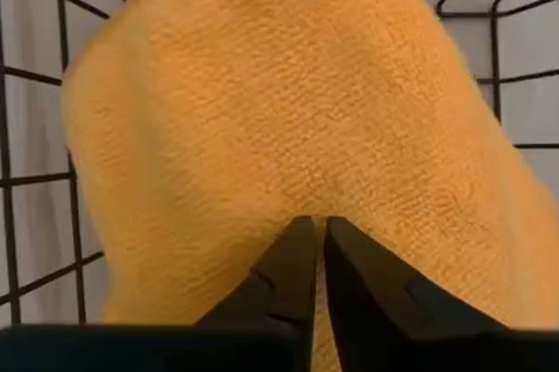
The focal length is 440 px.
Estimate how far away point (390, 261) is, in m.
0.079
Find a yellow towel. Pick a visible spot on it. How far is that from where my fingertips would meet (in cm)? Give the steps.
Where the fingertips would meet: at (324, 232), depth ≈ 10.9 cm
Yellow towel: at (272, 102), depth ≈ 10.3 cm
Ahead = object depth - fingertip depth = 10.3 - 10.9 = -0.6 cm
Right of the fingertips ≈ -1.3 cm
Down from the fingertips ≈ -3.1 cm
Distance = √(ahead² + right² + down²) = √((-0.6)² + (-1.3)² + (-3.1)²) = 3.4 cm
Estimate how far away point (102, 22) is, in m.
0.166
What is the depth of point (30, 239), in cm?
16.5
